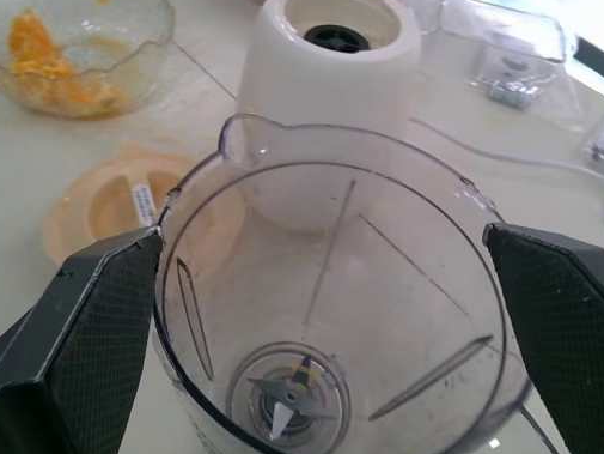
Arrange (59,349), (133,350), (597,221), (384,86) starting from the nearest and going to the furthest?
(59,349), (133,350), (384,86), (597,221)

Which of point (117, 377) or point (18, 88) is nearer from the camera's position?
point (117, 377)

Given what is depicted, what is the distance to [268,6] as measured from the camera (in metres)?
0.312

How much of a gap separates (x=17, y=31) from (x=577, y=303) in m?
0.484

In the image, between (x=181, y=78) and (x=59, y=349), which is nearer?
(x=59, y=349)

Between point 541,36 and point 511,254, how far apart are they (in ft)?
1.712

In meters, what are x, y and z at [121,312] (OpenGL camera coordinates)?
(-0.029, -0.014, -0.076)

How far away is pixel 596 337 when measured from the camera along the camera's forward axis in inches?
2.67

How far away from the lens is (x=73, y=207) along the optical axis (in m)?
0.322

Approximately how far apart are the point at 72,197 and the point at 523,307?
31.7 cm

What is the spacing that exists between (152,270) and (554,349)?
0.240ft

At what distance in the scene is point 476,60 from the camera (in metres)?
0.528

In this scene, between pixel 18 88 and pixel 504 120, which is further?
pixel 504 120

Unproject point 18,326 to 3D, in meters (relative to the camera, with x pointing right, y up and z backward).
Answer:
(-0.037, -0.013, -0.061)

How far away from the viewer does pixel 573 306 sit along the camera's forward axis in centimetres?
7.3

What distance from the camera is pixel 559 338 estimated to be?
0.077 meters

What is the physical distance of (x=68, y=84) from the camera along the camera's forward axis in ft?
1.186

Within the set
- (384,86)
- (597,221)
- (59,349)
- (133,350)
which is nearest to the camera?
(59,349)

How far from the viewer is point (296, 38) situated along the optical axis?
11.31 inches

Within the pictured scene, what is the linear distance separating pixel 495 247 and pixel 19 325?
88 millimetres

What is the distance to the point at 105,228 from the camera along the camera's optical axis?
1.066 feet

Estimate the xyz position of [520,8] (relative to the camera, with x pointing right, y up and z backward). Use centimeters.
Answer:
(25.4, 25.3, -54.3)
